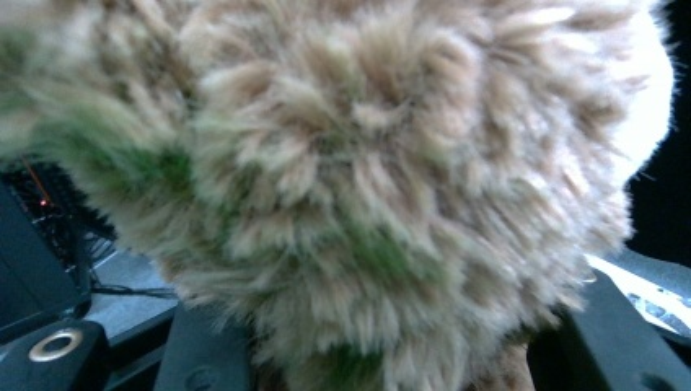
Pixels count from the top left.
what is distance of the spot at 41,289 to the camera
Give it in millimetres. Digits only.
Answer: 1345
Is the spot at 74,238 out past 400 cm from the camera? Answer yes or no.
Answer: No.
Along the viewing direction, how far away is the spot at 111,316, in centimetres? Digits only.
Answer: 143.8
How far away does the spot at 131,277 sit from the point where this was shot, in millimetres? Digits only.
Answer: 1625
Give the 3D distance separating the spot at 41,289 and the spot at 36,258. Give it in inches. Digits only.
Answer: 4.9
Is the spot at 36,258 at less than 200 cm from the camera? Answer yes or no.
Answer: Yes.
